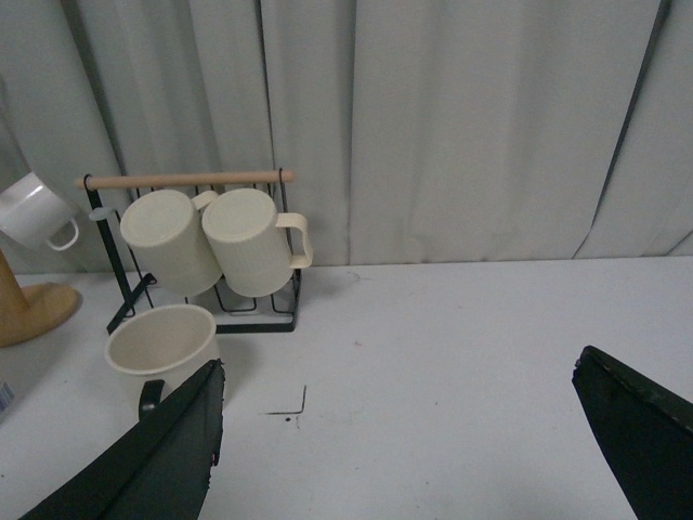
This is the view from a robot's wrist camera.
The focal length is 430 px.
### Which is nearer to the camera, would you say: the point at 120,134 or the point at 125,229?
The point at 125,229.

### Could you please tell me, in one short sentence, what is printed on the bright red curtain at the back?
The curtain at the back is pale grey rather than bright red, and no print is visible on it.

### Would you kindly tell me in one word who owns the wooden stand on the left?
Unknown

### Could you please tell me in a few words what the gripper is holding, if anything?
It doesn't appear to be holding anything.

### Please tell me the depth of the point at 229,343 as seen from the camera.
Approx. 0.497 m.

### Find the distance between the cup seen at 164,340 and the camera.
Approx. 0.424 m.

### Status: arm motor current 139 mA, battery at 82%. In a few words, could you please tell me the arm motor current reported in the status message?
139 mA

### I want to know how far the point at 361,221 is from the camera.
Approx. 0.588 m.

